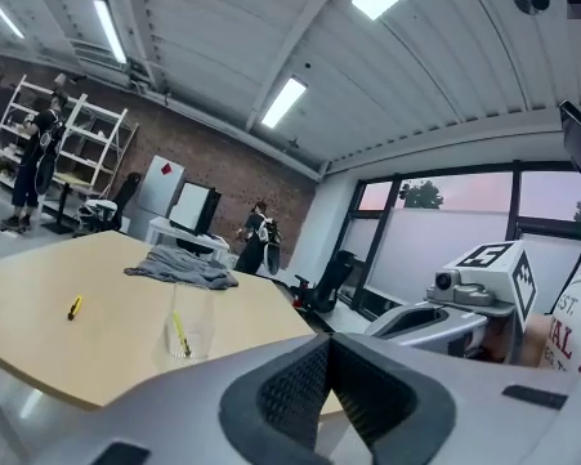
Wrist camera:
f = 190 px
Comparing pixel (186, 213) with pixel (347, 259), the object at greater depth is pixel (347, 259).
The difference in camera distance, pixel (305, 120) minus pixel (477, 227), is 1.50 metres.
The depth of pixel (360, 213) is 3.36 metres.
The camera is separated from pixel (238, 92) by 2.85 metres.
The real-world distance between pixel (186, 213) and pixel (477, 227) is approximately 2.97 metres.
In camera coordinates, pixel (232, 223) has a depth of 4.07 metres.
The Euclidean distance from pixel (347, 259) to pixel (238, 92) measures 3.14 metres.
